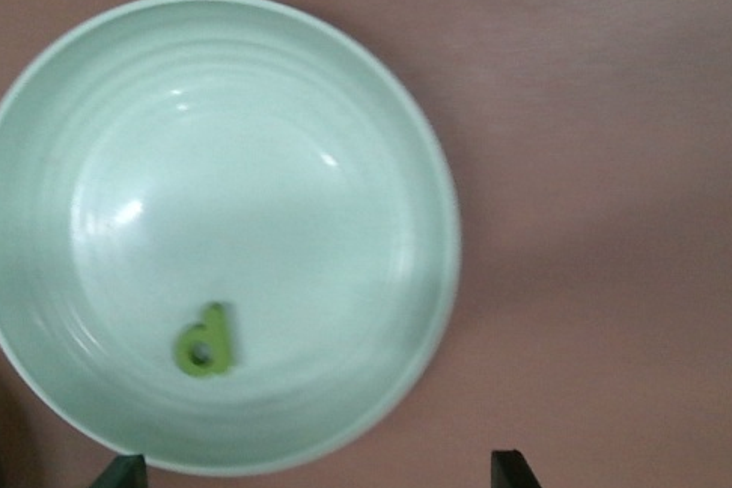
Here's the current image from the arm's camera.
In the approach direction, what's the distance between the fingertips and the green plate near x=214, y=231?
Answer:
10.2 cm
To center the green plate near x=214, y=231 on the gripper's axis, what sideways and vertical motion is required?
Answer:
5.3 cm to the left / 5.6 cm up
